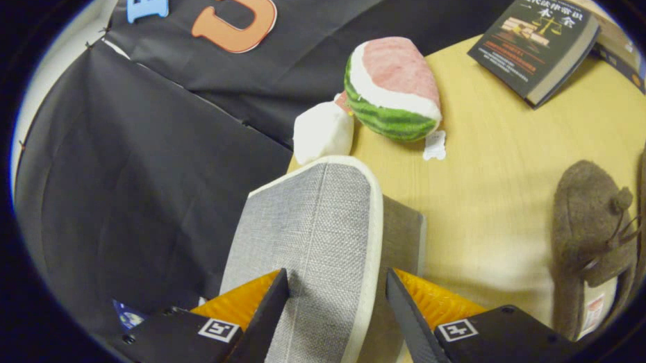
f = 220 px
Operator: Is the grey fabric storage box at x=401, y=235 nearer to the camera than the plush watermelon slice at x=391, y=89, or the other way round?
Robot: the grey fabric storage box
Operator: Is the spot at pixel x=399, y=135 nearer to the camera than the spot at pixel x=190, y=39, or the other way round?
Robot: the spot at pixel x=399, y=135
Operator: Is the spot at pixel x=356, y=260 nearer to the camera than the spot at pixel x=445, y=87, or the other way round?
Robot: the spot at pixel x=356, y=260
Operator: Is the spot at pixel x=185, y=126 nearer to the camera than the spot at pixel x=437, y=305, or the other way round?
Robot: the spot at pixel x=437, y=305
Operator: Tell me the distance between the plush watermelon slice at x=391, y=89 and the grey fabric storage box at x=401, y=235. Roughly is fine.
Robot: 22 cm
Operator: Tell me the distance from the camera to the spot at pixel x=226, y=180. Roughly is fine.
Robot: 91 cm
